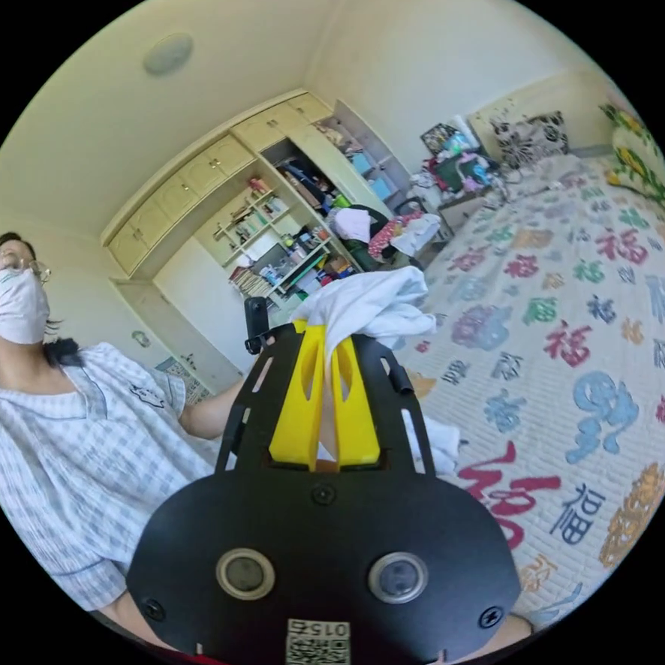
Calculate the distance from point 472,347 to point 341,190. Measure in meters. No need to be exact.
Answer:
2.61 m
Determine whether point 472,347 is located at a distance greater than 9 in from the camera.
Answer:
yep
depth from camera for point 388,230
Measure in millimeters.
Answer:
1799 mm
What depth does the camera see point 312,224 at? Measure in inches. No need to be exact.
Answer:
100 in
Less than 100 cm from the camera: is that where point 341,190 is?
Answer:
nope
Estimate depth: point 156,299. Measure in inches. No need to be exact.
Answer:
84 in
